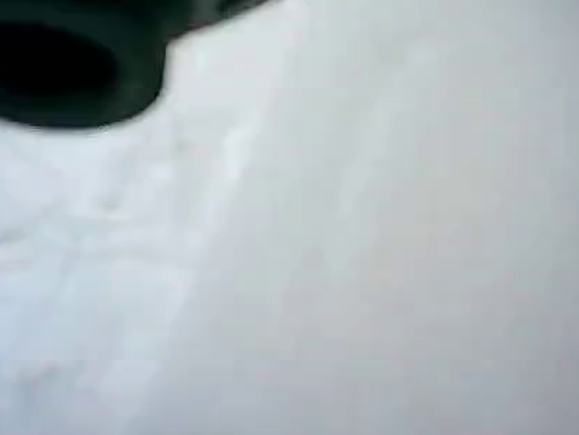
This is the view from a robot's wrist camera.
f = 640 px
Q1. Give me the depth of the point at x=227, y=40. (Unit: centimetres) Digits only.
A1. 19.1

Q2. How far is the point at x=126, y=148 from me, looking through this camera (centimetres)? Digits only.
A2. 20.7

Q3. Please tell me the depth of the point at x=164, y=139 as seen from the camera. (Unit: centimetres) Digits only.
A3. 20.4

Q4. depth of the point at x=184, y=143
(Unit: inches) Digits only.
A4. 8.0

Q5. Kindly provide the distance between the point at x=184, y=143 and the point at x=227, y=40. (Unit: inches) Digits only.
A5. 1.4

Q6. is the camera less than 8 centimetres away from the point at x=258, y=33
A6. no

